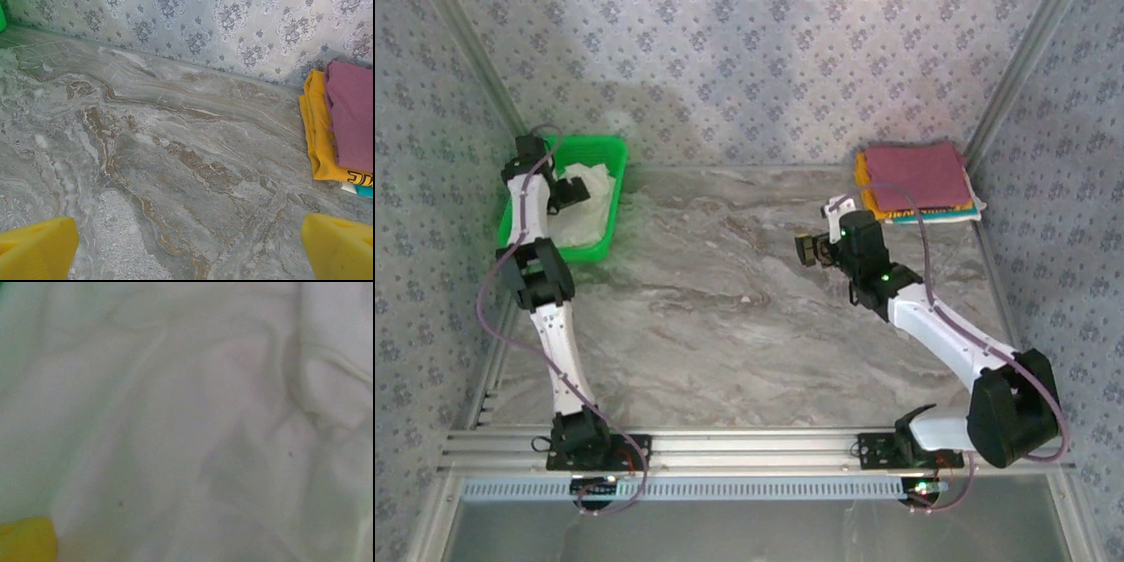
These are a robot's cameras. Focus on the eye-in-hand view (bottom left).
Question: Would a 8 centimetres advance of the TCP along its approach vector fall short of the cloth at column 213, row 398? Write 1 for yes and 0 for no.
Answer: 0

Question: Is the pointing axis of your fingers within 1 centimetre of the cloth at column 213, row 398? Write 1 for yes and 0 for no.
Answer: 0

